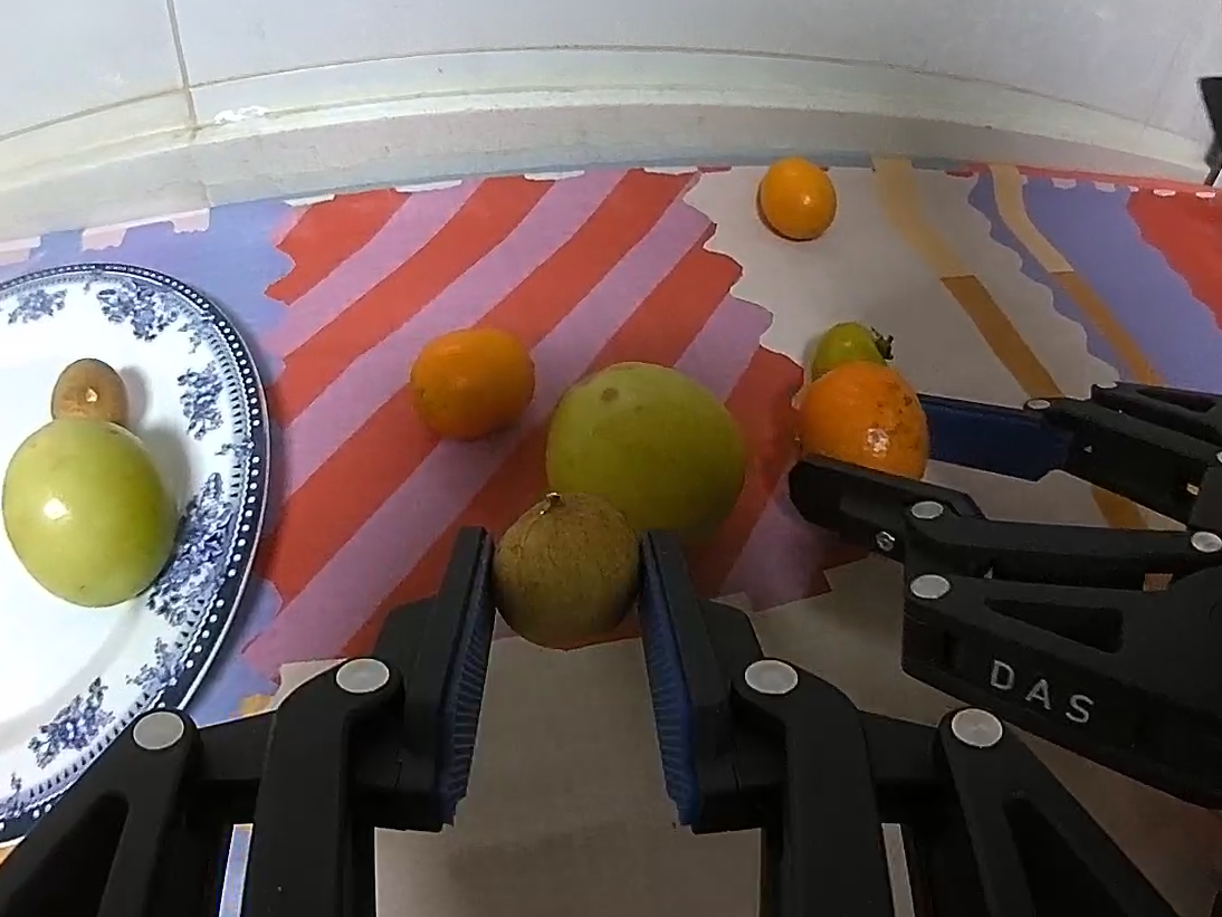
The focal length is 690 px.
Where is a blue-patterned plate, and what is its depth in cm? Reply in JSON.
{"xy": [216, 398], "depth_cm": 19.0}
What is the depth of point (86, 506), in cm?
13.0
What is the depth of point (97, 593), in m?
0.13
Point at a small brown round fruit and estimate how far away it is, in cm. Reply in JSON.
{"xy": [563, 582], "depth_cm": 10.1}
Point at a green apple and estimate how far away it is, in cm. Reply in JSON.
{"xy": [88, 513], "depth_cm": 13.0}
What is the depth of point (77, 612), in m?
0.14
